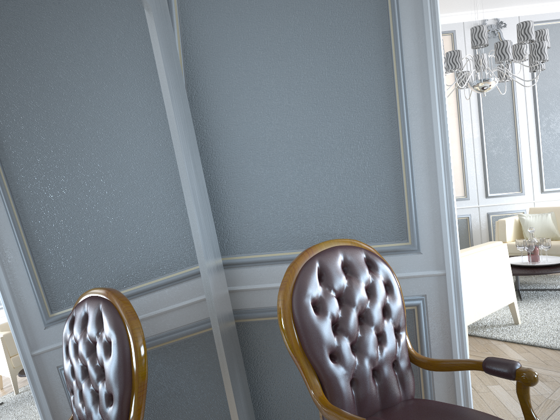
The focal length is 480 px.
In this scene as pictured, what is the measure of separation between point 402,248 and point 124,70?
1089 millimetres

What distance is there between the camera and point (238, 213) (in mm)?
1749

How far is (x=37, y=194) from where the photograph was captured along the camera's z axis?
0.64m

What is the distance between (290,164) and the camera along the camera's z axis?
1.73m

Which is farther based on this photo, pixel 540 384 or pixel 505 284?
pixel 505 284

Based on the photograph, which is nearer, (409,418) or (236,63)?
(409,418)

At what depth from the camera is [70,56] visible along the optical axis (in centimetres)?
83

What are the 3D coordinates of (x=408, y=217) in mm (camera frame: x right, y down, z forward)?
(454, 56, 1711)

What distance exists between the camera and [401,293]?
5.37 ft

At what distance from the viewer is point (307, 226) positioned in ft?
5.70

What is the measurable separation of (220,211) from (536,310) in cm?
272

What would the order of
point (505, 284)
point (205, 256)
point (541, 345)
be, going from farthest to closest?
point (505, 284) → point (541, 345) → point (205, 256)

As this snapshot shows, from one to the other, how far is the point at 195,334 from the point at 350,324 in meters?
0.46

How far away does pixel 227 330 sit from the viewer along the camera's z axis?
154 centimetres

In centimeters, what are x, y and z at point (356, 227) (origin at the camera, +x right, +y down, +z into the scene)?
(27, 9, 173)

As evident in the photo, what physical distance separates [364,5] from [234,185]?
785mm

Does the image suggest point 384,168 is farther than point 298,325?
Yes

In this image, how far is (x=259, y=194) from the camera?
174 cm

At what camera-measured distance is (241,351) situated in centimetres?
176

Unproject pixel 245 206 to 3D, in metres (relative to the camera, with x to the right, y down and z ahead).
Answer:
(-0.12, 0.02, 1.75)

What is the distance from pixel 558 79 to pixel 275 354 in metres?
4.93

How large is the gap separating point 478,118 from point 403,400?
4.43m

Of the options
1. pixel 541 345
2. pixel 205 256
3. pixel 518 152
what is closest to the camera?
pixel 205 256
